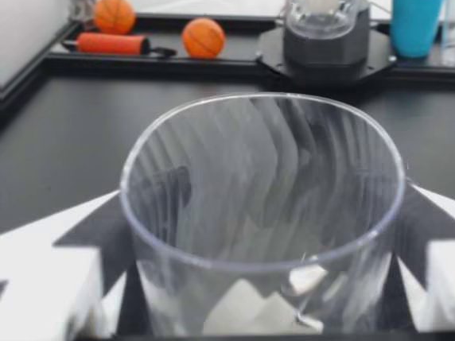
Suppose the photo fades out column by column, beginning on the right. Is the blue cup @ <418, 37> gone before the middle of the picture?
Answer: Yes.
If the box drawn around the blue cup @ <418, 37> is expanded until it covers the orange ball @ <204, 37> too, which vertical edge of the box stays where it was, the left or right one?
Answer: Right.
